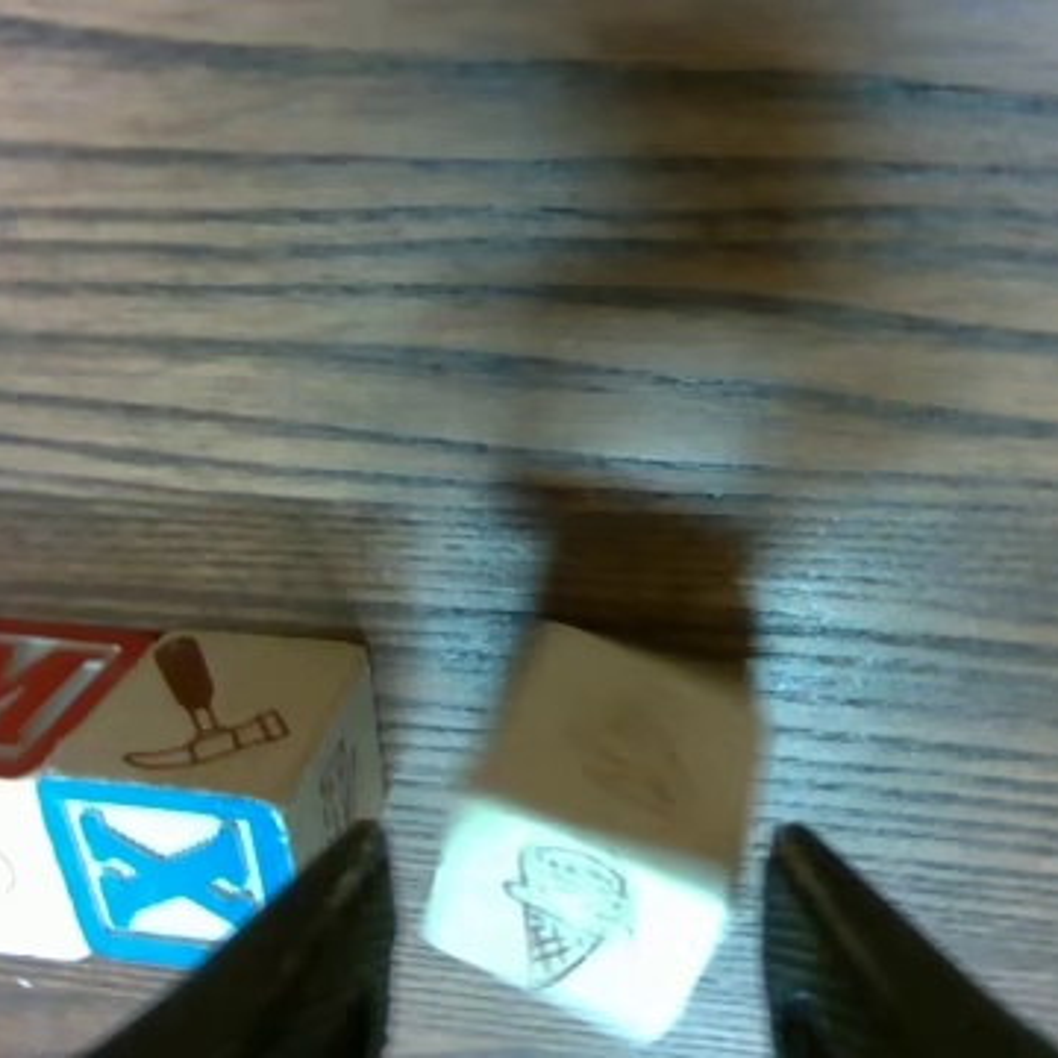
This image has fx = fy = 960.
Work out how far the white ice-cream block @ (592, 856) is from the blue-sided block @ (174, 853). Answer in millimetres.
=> 49 millimetres.
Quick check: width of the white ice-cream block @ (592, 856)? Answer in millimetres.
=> 28 millimetres.
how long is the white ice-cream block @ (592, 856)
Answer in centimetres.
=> 4.1 centimetres.
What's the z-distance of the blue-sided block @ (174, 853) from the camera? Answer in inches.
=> 4.3 inches.
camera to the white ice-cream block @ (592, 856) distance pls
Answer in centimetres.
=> 9.4 centimetres.
